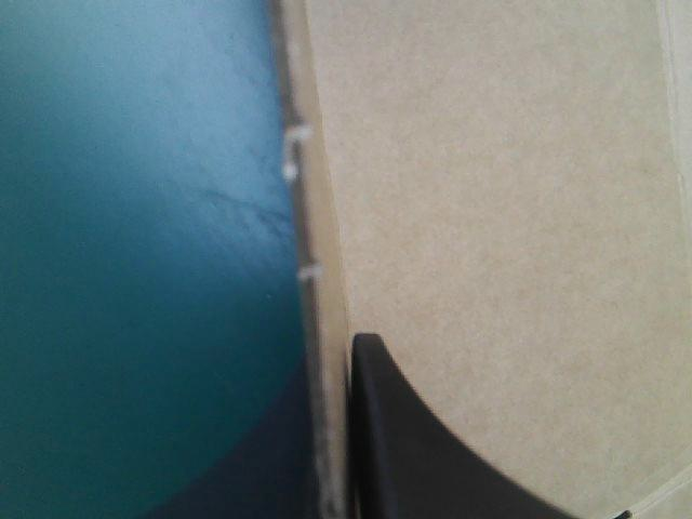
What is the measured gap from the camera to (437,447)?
74mm

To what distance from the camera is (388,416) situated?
0.082m

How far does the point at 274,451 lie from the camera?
7.3 cm

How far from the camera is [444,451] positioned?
0.073m

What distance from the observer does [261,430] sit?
0.078 m

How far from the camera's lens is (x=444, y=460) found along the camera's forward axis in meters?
0.071

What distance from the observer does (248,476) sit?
67mm

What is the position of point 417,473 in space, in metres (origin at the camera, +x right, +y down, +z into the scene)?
(0.009, 0.030, 0.067)

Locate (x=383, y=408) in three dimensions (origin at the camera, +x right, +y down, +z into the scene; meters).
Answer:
(0.007, 0.028, 0.085)

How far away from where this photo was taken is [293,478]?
66 mm

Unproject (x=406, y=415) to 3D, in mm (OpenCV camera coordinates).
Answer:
(10, 28, 83)

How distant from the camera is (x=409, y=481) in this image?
2.56 inches
